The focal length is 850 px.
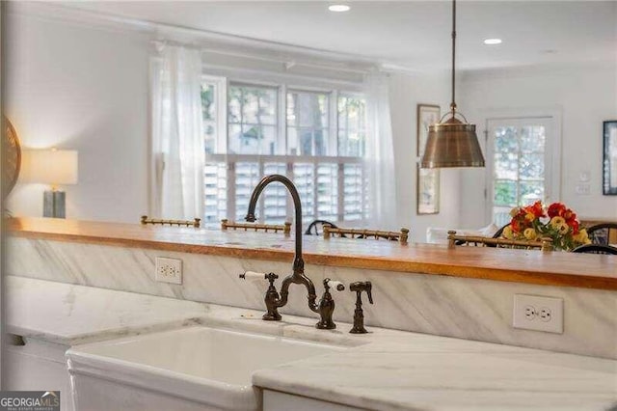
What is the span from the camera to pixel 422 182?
31.0ft

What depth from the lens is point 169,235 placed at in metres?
2.97

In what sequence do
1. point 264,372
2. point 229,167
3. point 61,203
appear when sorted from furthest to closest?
1. point 229,167
2. point 61,203
3. point 264,372

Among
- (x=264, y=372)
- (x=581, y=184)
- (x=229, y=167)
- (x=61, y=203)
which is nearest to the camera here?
(x=264, y=372)

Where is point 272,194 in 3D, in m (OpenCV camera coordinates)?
(-0.33, -0.10, 7.61)

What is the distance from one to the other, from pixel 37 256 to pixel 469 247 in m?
1.66

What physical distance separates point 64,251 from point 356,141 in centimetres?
573

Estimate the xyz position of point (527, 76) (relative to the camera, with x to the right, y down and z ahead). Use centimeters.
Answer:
(242, -142, 934)

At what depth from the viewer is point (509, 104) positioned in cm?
947

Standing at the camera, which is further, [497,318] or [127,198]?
[127,198]

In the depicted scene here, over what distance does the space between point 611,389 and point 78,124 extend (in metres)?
5.12

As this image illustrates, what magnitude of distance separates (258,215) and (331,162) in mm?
1133

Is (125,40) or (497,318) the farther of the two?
(125,40)

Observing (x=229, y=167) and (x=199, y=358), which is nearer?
(x=199, y=358)

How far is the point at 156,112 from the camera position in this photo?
6.59m

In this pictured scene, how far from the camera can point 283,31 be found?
22.4 ft

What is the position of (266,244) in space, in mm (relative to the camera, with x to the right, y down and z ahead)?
(-132, 123, 2658)

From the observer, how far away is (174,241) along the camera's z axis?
107 inches

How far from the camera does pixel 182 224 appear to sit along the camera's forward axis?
3979 mm

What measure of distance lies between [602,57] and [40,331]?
24.6 ft

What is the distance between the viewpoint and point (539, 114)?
9.27m

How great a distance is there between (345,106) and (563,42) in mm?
2171

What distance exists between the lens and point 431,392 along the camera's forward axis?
1.61 meters
